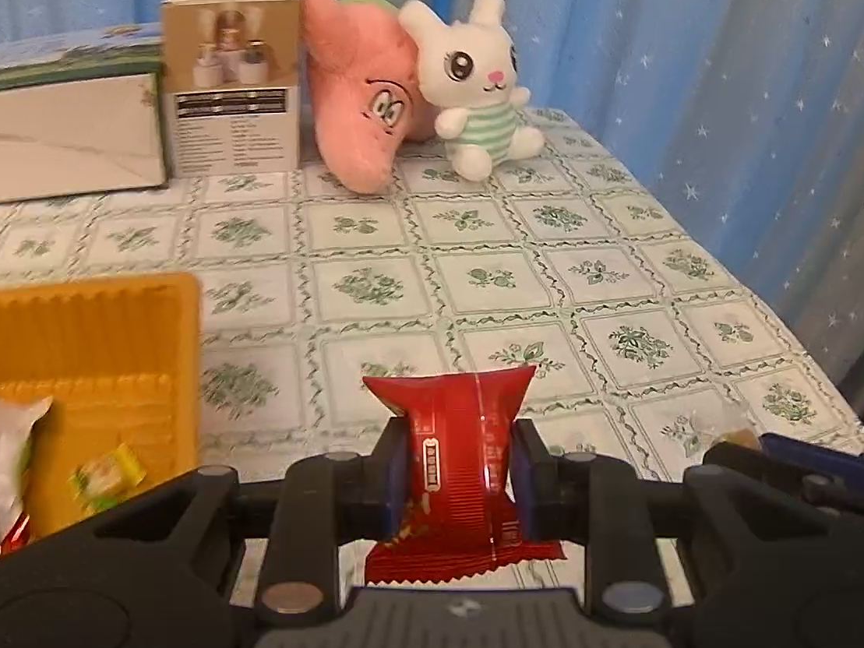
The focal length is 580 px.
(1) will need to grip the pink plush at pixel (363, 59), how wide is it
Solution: 109mm
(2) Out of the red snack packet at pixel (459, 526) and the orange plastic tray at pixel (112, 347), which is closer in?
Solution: the red snack packet
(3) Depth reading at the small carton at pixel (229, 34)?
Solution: 461mm
